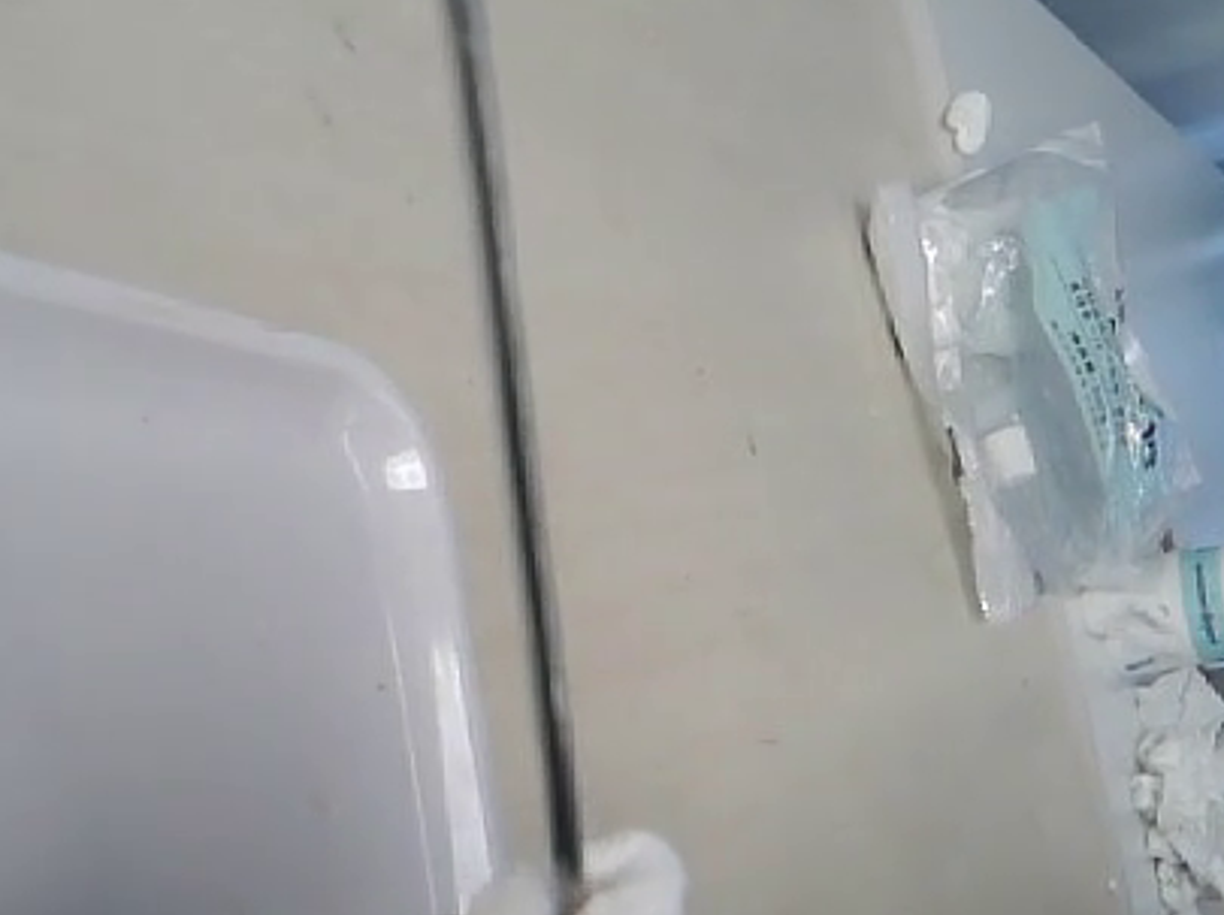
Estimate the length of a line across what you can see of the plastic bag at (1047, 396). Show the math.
Real size ~ 21.7 cm
Endpoints: (979, 174), (1104, 582)
Size in the image = sqrt((1104 - 979)**2 + (582 - 174)**2) = 427 px
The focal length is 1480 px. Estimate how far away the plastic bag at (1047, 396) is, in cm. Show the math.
Distance from the camera = focal length * real size / size in the image = 1480 * 21.7 / 427 = 75.2 cm
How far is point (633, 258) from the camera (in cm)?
46.6
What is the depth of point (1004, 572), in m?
0.690
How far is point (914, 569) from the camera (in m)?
0.632
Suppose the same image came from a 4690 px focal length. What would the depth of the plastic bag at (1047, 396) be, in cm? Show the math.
Distance from the camera = focal length * real size / size in the image = 4690 * 21.7 / 427 = 238.3 cm
